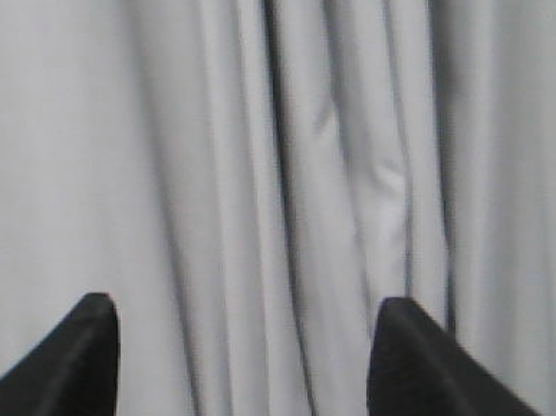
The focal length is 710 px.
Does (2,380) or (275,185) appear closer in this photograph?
(2,380)

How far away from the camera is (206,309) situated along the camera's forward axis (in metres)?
0.66

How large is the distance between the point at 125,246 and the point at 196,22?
19.8cm

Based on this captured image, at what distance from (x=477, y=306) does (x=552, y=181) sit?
0.15m

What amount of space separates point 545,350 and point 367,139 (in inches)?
11.76

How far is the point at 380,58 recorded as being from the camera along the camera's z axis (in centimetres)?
59.8

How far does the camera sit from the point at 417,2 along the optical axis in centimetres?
58.6

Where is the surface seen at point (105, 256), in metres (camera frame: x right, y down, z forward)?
(-0.145, 0.040, 0.596)

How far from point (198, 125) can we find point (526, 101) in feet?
1.03

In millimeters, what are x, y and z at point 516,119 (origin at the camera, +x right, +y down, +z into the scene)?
(225, -84, 675)

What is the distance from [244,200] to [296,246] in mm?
72

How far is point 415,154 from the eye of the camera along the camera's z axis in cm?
61.9

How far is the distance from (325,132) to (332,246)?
9.8cm

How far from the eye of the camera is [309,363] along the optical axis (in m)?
0.68

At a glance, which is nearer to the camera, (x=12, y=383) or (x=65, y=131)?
(x=12, y=383)

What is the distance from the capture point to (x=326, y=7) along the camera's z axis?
60.4 cm

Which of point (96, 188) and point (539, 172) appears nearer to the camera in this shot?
point (96, 188)

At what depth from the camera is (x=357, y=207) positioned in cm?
62.9

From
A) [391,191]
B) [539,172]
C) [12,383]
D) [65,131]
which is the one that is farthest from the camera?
[539,172]

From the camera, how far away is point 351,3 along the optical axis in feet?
1.94

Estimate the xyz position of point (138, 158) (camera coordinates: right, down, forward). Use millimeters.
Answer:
(-117, -42, 591)

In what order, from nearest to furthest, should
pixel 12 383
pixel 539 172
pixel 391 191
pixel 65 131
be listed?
pixel 12 383 → pixel 65 131 → pixel 391 191 → pixel 539 172

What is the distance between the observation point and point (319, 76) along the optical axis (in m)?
0.59
